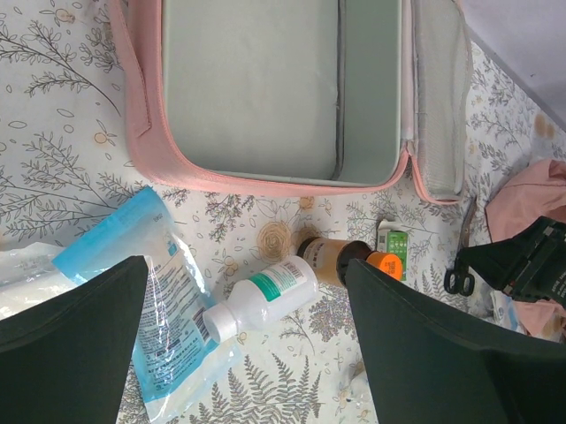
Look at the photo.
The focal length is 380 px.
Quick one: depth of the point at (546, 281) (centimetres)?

around 43.8 cm

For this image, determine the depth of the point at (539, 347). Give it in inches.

around 2.6 in

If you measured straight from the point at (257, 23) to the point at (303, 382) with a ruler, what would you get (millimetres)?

around 352 mm

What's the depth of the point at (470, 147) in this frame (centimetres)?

around 56.0 cm

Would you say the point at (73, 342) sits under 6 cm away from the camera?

no

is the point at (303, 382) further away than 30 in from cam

no

